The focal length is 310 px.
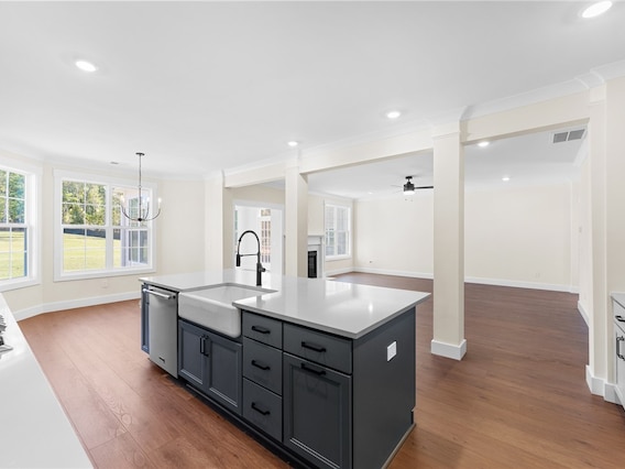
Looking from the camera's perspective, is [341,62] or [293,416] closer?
[293,416]

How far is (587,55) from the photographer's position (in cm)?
235

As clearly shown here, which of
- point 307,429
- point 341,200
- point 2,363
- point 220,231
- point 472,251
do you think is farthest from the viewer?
point 341,200

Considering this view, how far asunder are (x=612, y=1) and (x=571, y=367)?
3.16 m

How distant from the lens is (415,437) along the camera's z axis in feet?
6.92

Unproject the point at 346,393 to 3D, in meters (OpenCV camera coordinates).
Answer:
(0.16, 0.80, 1.54)

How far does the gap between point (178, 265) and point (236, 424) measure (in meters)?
5.09

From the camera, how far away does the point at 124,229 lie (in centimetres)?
597

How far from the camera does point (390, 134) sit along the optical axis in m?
3.83

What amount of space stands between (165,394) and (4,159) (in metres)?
4.32

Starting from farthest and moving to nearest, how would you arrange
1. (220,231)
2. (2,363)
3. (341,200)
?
1. (341,200)
2. (220,231)
3. (2,363)

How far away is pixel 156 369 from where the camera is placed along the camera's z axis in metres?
3.05

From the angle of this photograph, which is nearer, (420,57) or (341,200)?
(420,57)

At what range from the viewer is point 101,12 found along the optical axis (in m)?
1.76

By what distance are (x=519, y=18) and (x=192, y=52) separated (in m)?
2.15

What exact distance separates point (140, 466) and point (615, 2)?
3865 mm

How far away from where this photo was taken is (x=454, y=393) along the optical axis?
2693mm

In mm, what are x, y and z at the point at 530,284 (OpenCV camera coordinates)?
(5302, 1220, 7711)

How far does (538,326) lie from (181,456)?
4.94 meters

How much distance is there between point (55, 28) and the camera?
6.16 feet

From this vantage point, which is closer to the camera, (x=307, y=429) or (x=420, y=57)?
(x=307, y=429)

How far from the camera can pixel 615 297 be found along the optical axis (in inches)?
95.6

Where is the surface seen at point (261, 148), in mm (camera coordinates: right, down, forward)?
(-790, -1316, 4629)
